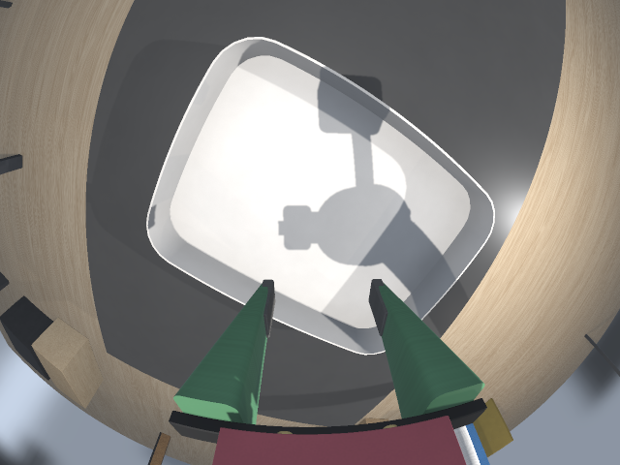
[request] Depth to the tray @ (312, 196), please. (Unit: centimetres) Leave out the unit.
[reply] 23.6
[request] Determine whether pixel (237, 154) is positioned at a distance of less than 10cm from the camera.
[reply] no
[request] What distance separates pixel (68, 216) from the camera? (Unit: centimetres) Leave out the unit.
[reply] 89.6
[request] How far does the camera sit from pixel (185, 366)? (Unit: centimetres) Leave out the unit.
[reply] 34.2
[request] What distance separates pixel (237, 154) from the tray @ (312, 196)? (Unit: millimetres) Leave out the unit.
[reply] 82
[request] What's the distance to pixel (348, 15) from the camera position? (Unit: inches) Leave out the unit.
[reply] 6.8
